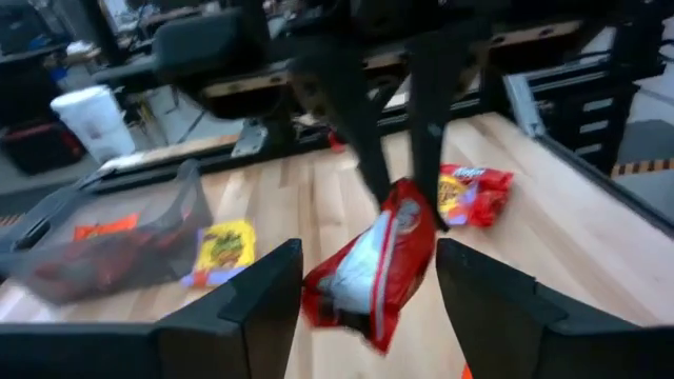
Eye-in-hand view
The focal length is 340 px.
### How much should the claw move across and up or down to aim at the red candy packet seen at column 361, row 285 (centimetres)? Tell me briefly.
Move the gripper 0.4 centimeters left and 0.5 centimeters down.

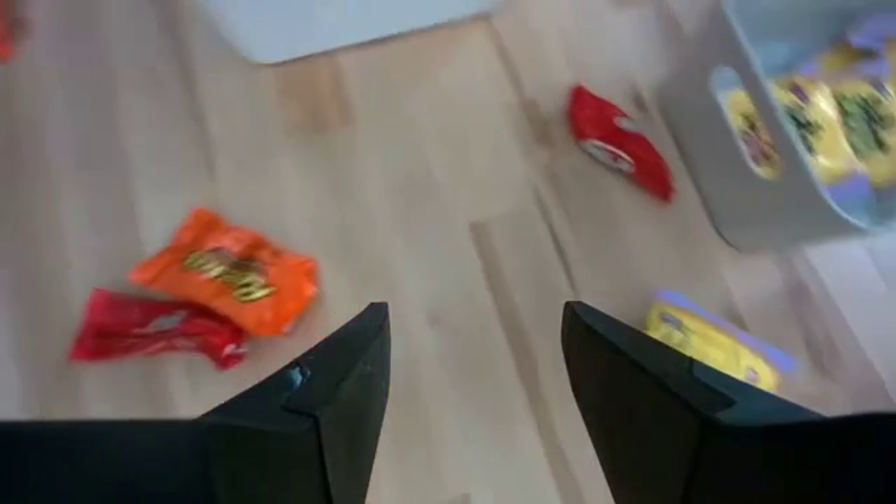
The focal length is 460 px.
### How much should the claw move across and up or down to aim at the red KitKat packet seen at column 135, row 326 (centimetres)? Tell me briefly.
Move the gripper 16.8 centimeters left and 6.2 centimeters down.

